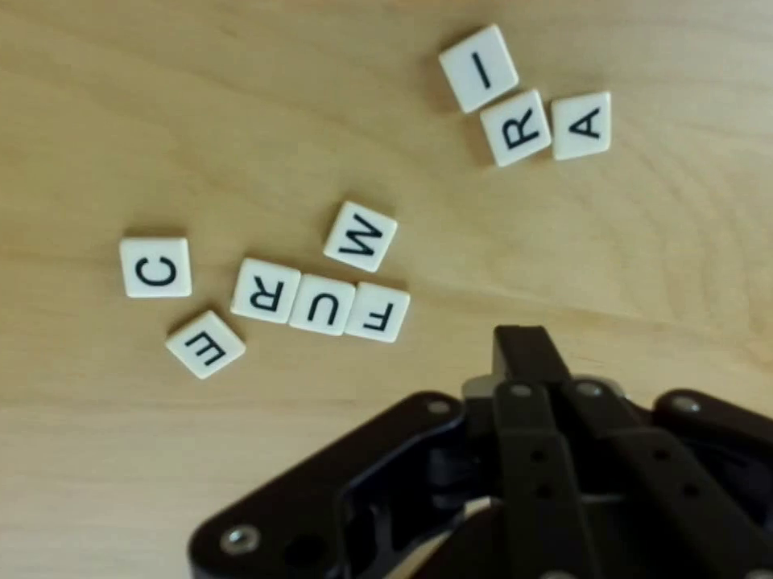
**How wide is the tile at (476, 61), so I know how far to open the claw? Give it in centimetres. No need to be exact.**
Roughly 2 centimetres

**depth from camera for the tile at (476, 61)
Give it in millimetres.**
Roughly 174 millimetres

